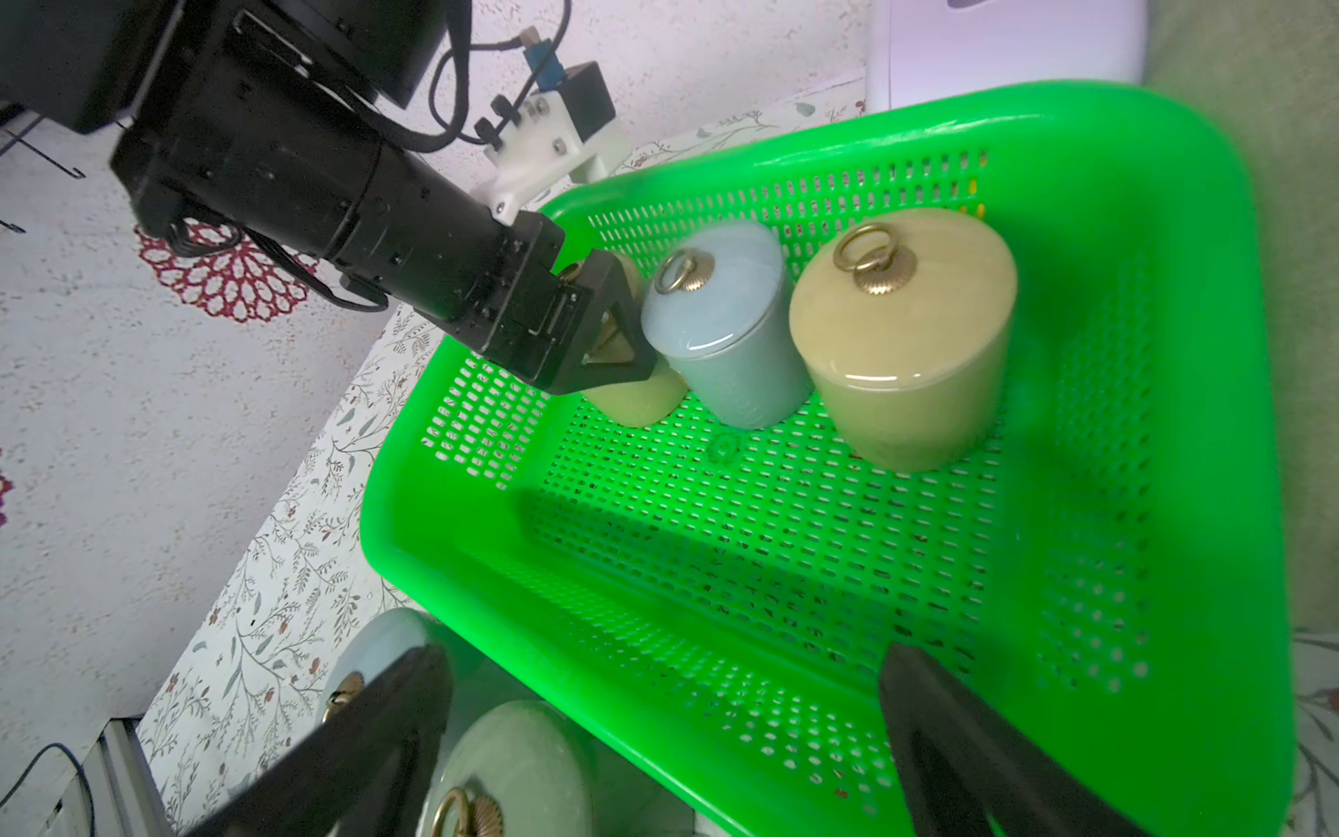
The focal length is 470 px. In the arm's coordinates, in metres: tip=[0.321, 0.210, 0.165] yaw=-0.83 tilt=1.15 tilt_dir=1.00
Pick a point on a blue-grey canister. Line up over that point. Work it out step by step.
Blue-grey canister: at (718, 300)
Where the gripper would land: (811, 720)
Offset right in the image ≈ -0.003 m
Offset up in the image ≈ 0.157 m
Image right, in the arm's axes = (cos(yaw), sin(yaw)) = (cos(-0.83), sin(-0.83)) = (0.675, -0.738)
Image up, in the arm's axes = (-sin(yaw), cos(yaw)) = (0.738, 0.675)
Move = offset right × image right + offset up × image up = -0.003 × (0.675, -0.738) + 0.157 × (0.738, 0.675) = (0.114, 0.108) m
Target = tip + move = (0.321, 0.210) + (0.114, 0.108) = (0.435, 0.318) m
Length of the move = √(0.114² + 0.108²) = 0.157 m
Lined up already (within 0.02 m)? 0.157 ≥ 0.02, so no
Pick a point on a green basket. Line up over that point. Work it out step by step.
Green basket: at (690, 570)
Where the gripper would land: (811, 720)
Offset right in the image ≈ -0.068 m
Offset up in the image ≈ 0.073 m
Image right, in the arm's axes = (cos(yaw), sin(yaw)) = (cos(-0.83), sin(-0.83)) = (0.675, -0.738)
Image up, in the arm's axes = (-sin(yaw), cos(yaw)) = (0.738, 0.675)
Move = offset right × image right + offset up × image up = -0.068 × (0.675, -0.738) + 0.073 × (0.738, 0.675) = (0.008, 0.099) m
Target = tip + move = (0.321, 0.210) + (0.008, 0.099) = (0.329, 0.309) m
Length of the move = √(0.008² + 0.099²) = 0.099 m
Lined up already (within 0.02 m)? 0.099 ≥ 0.02, so no
